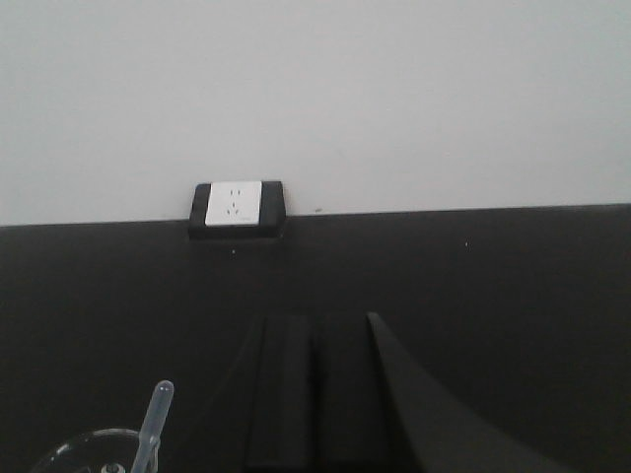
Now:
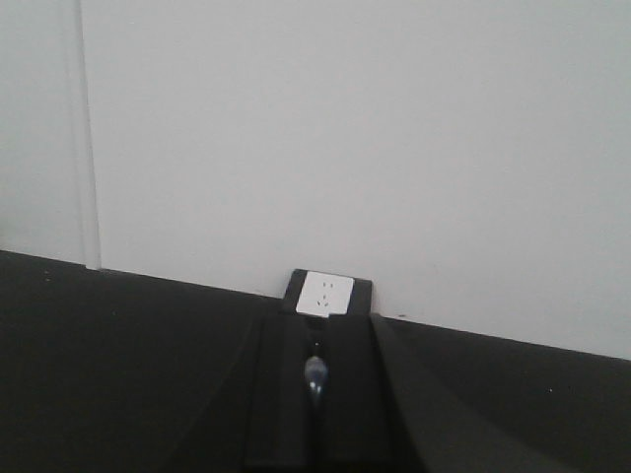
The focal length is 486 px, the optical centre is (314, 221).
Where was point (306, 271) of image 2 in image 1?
[209, 184]
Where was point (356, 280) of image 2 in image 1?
[264, 182]
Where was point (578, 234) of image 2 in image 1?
[472, 88]
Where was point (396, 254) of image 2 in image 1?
[300, 147]
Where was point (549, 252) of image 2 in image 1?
[448, 114]
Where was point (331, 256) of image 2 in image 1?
[234, 163]
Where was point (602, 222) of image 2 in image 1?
[493, 71]
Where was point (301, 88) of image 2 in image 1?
out of view
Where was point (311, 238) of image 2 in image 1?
[208, 147]
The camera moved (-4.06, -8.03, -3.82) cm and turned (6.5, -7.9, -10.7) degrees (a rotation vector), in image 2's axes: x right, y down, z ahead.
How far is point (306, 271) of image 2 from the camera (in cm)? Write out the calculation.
Same point in image 1: (209, 184)
Lens distortion: small
With the camera's turn undone = (209, 184) rotated by (-6.5, 7.9, 10.7) degrees = (281, 227)
Shift in y = 227 − 271 = -44 px
Pixels from centre = 227 − 221 = 6 px
Depth = (focal length × move down − pixels from centre × move ahead) / shift = (486 × (-8.03) − 6 × (-3.82)) / (-44) = (-3902.58 − (-22.92)) / (-44) = -3879.66 / (-44) = 88.2 cm
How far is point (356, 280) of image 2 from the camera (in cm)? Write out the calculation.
Same point in image 1: (264, 182)
Lens distortion: small
With the camera's turn undone = (264, 182) rotated by (-6.5, 7.9, 10.7) degrees = (334, 235)
Shift in y = 235 − 280 = -45 px
Pixels from centre = 235 − 221 = 14 px
Depth = (focal length × move down − pixels from centre × move ahead) / shift = (486 × (-8.03) − 14 × (-3.82)) / (-45) = (-3902.58 − (-53.48)) / (-45) = -3849.1 / (-45) = 85.5 cm
